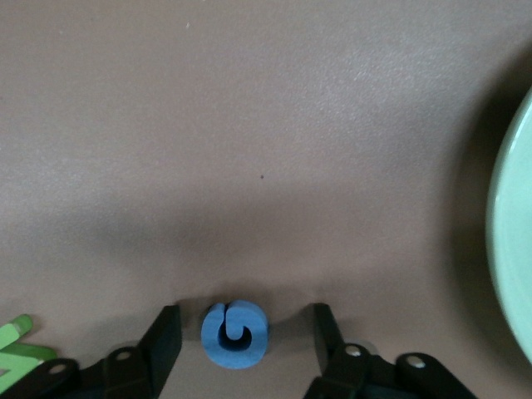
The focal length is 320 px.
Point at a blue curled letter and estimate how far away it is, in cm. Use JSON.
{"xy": [234, 333], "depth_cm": 15.0}
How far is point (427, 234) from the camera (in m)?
0.146
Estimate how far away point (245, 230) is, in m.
0.149
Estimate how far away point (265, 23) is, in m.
0.138
